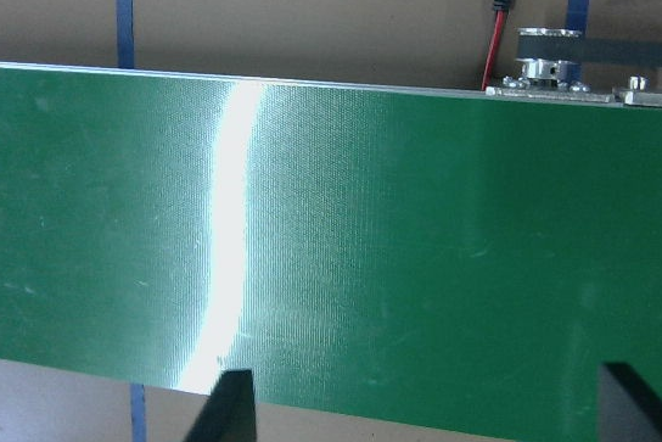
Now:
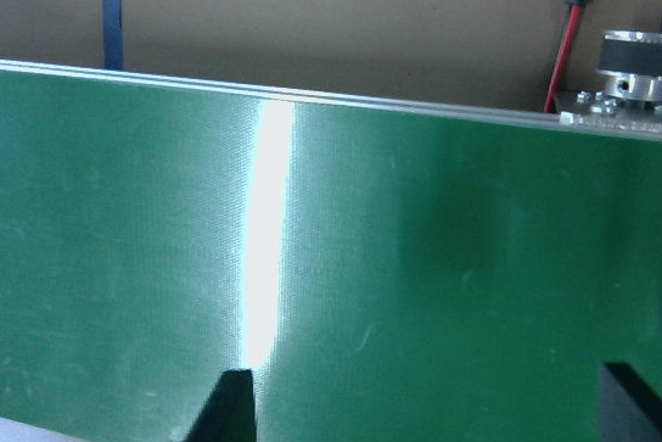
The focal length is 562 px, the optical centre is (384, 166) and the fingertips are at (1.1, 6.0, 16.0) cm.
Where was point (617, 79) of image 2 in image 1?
[530, 64]
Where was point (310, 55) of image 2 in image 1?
[291, 56]
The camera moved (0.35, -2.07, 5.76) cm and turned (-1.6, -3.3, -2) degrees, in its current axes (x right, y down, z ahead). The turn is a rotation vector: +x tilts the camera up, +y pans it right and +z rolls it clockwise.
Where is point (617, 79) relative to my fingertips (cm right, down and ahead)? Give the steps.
In image 1: (530, 64)
Lens distortion: small
With the camera's turn undone = (530, 64) rotated by (1.6, 3.3, 2) degrees = (570, 52)
Shift in x = 570 − 617 = -47 px
Pixels from centre = 570 − 384 = 186 px
Depth = (focal length × move right − pixels from centre × move ahead) ÷ shift = (562 × 0.35 − 186 × 5.76) ÷ (-47) = (196.7 − 1071.36) ÷ (-47) = -874.66 ÷ (-47) = 18.6 cm
Right of the camera = (x − centre x) × depth ÷ focal length = (617 − 384) × 18.6 ÷ 562 = 7.7 cm
Down from the camera = (y − centre y) × depth ÷ focal length = (79 − 166) × 18.6 ÷ 562 = -2.9 cm
From the fingertips = (right, down, depth) − fingertips = (7.7, -2.9, 18.6) − (1.1, 6.0, 16.0) = (6.6, -8.9, 2.6) cm
Would the fingertips close on that exact spot? no
